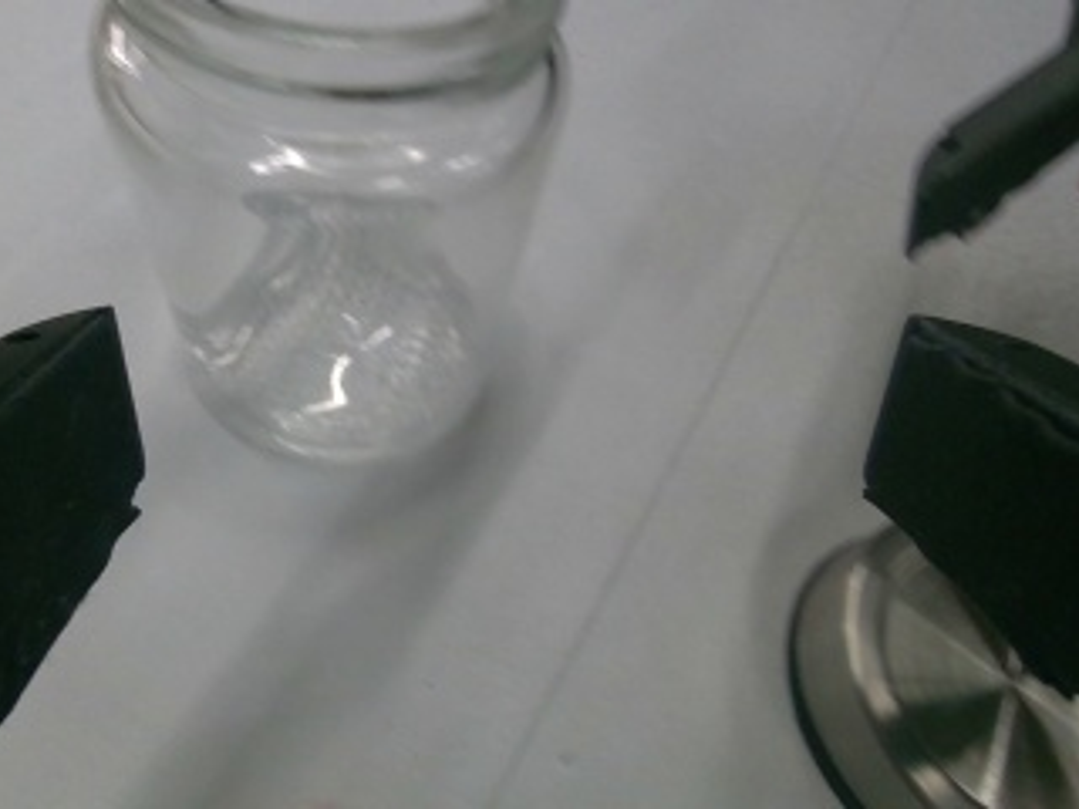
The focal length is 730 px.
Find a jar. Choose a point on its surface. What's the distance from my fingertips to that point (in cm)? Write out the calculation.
Where the fingertips would meet: pixel (491, 373), depth ≈ 10.8 cm
Jar: pixel (318, 311), depth ≈ 18.7 cm
Ahead = object depth - fingertip depth = 18.7 - 10.8 = 7.9 cm
Right of the fingertips ≈ -4.1 cm
Down from the fingertips ≈ -1.9 cm
Total distance = √(ahead² + right² + down²) = √(7.9² + (-4.1)² + (-1.9)²) = 9.1 cm
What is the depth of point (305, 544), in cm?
15.5
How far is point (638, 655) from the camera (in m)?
0.152
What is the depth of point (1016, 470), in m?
0.069
